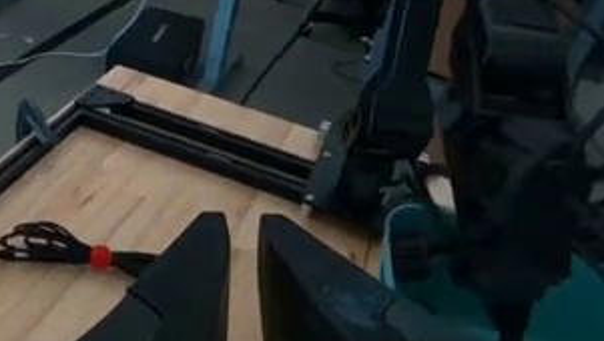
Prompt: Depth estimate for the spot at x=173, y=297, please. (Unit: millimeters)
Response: Somewhere near 73 mm.

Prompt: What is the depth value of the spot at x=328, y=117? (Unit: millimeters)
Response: 2950 mm.

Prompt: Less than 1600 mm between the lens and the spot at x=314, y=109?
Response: Nope

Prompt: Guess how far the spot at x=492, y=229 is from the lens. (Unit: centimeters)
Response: About 48.2 cm from the camera.

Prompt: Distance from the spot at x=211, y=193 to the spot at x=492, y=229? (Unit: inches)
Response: Roughly 15.0 in in a straight line.

